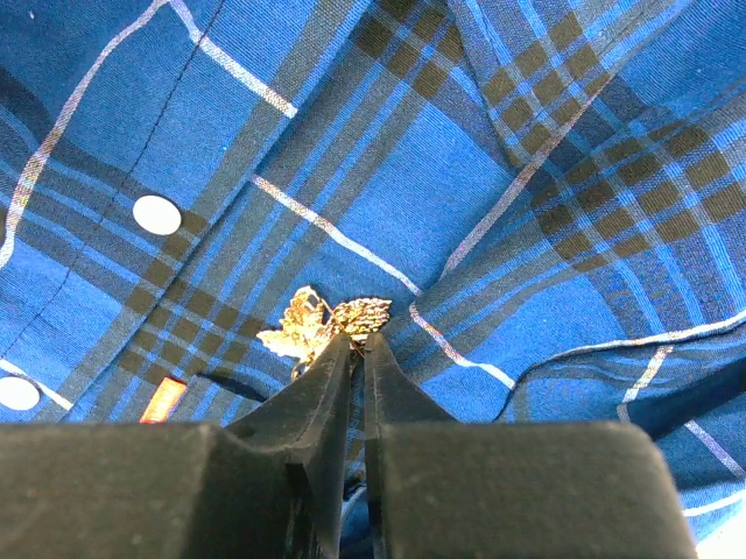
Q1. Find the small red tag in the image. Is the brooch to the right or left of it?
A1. right

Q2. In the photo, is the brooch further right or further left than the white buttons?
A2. right

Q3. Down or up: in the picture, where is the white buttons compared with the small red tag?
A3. up

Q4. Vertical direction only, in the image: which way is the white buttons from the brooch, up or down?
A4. up

